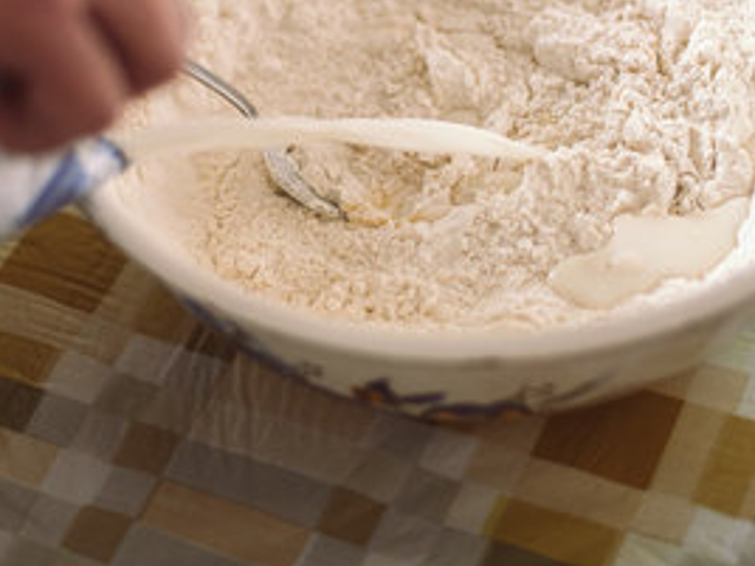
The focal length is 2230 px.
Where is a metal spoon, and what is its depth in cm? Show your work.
Location: (271, 156)
Endpoints: (195, 63), (331, 218)
Size in pixels = sqrt((331 - 195)^2 + (218 - 63)^2) = 206 px
True size ≈ 7.2 cm
Distance = focal length * true size / size in pixels = 2230 * 7.2 / 206 = 77.9 cm
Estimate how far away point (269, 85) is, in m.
0.832
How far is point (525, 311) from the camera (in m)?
0.728
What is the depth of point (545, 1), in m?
0.848
